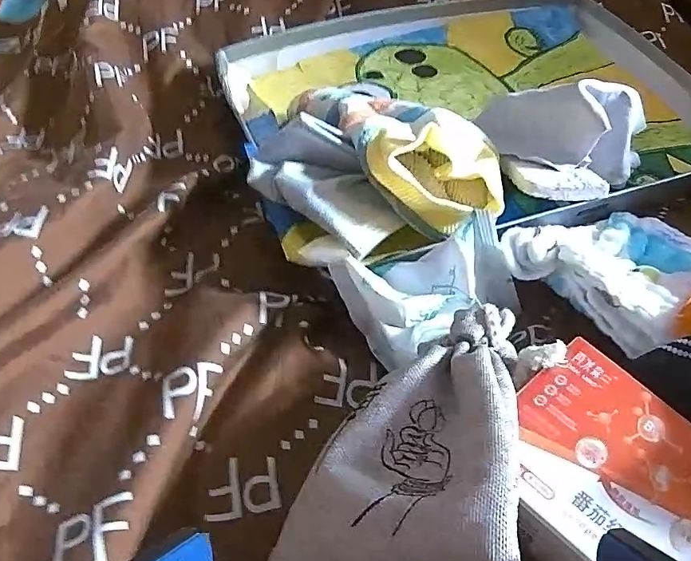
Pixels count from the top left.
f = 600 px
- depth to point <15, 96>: 17.7 in
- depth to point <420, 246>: 12.3 in
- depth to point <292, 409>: 10.6 in
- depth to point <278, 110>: 17.8 in
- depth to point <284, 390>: 10.8 in
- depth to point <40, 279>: 11.6 in
